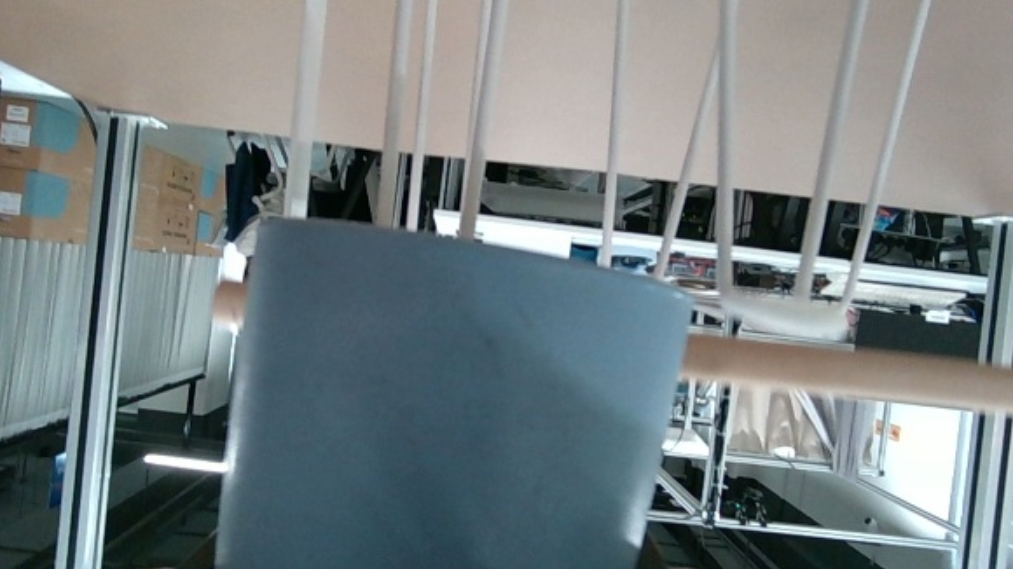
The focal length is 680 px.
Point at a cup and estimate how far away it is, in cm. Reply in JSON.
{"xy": [439, 473], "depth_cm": 9.7}
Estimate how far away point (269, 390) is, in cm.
10.3
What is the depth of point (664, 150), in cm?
70.5
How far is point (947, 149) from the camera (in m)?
0.571
